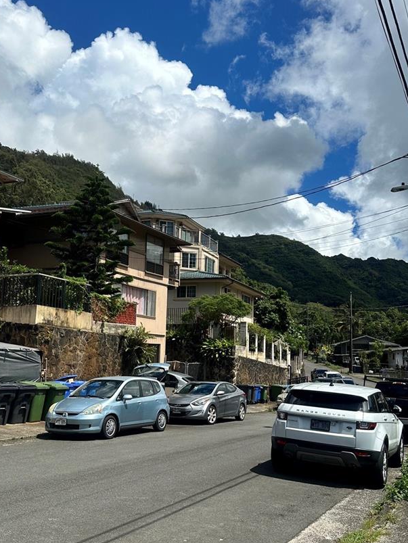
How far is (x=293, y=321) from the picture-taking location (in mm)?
66789

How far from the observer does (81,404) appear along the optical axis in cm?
1452

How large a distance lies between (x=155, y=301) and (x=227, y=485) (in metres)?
27.7

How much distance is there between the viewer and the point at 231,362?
35380 millimetres

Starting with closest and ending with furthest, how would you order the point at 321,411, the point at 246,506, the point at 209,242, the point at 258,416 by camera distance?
the point at 246,506 → the point at 321,411 → the point at 258,416 → the point at 209,242

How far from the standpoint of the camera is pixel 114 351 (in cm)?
2451

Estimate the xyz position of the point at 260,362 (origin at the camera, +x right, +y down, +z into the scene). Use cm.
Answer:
(370, 595, 4012)

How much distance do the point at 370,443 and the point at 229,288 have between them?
41129 mm

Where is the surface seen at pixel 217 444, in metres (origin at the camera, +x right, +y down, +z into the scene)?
(0.32, 4.19, 14.72)

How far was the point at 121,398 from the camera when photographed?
15.3 m

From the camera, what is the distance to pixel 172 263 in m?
39.8

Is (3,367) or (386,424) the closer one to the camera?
(386,424)

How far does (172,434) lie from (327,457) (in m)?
7.48

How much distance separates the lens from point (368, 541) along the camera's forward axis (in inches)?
252

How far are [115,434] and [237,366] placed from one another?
68.9ft

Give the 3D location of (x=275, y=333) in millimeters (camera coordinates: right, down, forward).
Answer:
(5208, 4597, 45231)

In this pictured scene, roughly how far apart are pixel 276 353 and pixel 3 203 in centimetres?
2535

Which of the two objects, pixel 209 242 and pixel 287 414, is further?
pixel 209 242

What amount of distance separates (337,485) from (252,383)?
93.7 feet

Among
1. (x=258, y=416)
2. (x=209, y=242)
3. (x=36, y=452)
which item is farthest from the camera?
(x=209, y=242)

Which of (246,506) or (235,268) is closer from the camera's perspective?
(246,506)

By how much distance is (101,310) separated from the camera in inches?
983

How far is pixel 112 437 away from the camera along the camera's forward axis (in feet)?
49.3
